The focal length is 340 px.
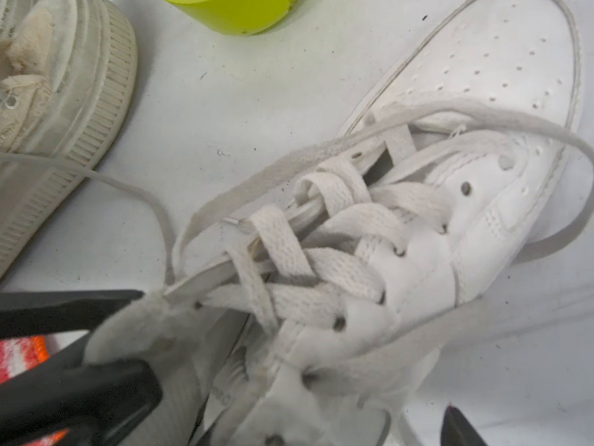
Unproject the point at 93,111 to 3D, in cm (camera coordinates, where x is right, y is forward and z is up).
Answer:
(-14.0, 26.4, 7.3)

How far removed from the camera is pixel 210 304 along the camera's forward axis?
9.6 cm

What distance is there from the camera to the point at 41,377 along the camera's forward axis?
0.088m

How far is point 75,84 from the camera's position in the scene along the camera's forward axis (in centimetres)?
25.6

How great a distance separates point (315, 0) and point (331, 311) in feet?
0.718

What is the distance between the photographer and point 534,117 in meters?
0.112

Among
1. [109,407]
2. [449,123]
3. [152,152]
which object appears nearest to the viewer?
[109,407]

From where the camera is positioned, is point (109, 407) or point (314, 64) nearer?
point (109, 407)

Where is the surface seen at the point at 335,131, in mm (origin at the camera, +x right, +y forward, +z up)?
(24, 204, 51)

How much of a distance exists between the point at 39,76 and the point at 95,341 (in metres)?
0.240

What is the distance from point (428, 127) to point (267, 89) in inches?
5.60

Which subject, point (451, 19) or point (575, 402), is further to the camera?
point (451, 19)

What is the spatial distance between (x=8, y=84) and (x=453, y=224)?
0.987 feet

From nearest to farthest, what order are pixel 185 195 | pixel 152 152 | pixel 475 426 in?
pixel 475 426 < pixel 185 195 < pixel 152 152

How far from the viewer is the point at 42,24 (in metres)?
0.270

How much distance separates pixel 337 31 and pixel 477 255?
17.3 centimetres

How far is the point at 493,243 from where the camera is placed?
0.105m

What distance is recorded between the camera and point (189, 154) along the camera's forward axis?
0.251 meters

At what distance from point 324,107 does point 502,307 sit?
14.4cm

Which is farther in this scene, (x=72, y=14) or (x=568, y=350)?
(x=72, y=14)

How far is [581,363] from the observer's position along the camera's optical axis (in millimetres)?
125

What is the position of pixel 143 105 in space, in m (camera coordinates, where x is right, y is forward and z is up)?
(-0.116, 0.285, 0.085)

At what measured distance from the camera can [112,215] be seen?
0.888 ft
